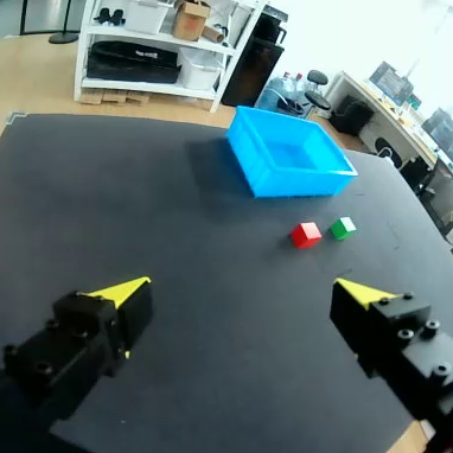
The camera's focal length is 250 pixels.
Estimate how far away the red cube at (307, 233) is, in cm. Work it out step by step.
Actual size ≈ 4.6 cm
Endpoints: (291, 241), (318, 228)
Size in the image = √((318 − 291)² + (241 − 228)²) = 30 px
Distance = focal length × actual size / size in the image = 250 × 4.6 / 30 = 38.3 cm
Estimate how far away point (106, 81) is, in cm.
146.9
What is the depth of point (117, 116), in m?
0.401
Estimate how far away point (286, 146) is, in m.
0.559
